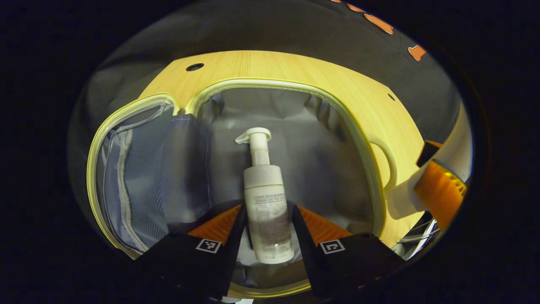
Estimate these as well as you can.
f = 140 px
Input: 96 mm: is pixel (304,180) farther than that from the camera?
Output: yes
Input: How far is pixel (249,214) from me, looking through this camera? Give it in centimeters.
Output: 12.5 cm
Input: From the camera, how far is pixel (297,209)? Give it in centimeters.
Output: 12.5 cm
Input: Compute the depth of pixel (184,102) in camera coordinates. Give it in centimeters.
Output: 25.3 cm
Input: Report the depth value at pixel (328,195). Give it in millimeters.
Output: 173 mm
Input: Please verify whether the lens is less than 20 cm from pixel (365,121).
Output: no
